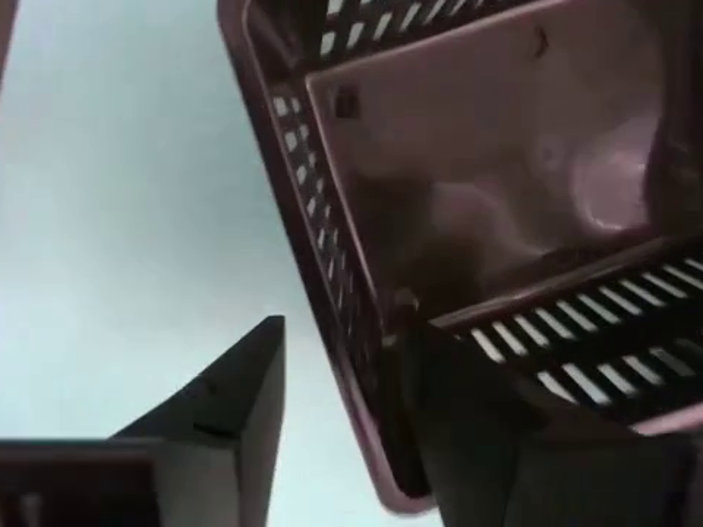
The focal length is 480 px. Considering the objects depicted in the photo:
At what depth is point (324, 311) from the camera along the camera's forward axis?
3.71 inches

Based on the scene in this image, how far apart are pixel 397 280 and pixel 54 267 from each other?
0.10 metres

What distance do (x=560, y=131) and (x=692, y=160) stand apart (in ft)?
0.14

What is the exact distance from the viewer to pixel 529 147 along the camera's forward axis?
14.1 cm

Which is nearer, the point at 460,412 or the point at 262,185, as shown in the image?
the point at 460,412

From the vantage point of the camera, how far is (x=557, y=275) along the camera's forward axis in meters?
0.15

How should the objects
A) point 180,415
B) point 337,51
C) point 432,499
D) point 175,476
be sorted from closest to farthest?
point 175,476, point 180,415, point 432,499, point 337,51

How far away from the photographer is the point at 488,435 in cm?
6.8

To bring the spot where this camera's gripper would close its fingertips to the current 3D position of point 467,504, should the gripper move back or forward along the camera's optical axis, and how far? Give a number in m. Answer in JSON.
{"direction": "back", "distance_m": 0.035}

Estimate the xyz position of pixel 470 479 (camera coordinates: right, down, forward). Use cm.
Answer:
(1.8, 3.3, 7.3)

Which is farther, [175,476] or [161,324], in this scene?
[161,324]

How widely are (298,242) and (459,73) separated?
0.245 feet

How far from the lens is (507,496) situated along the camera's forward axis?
0.06 m

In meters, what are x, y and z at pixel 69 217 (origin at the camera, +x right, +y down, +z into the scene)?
(-0.082, -0.014, 0.131)

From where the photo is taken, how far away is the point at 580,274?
15.2 centimetres

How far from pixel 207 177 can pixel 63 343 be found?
2.74 inches

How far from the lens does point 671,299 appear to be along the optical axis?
0.14 meters

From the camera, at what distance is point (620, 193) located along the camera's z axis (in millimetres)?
148

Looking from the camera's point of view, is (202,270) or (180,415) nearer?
(180,415)

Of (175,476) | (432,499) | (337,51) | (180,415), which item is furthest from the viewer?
(337,51)

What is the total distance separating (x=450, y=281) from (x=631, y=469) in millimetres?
105

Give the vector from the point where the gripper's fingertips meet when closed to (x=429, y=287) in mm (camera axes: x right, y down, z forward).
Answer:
(23, -10, 38)

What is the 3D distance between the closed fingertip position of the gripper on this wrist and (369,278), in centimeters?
3.7

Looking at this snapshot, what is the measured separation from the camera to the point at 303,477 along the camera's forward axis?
165mm

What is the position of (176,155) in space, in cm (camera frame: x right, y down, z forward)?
(-5.0, -3.1, 13.1)

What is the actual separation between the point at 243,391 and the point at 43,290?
0.339 ft

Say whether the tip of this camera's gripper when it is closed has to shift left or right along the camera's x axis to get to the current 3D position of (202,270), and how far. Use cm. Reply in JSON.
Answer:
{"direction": "left", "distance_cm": 4.5}
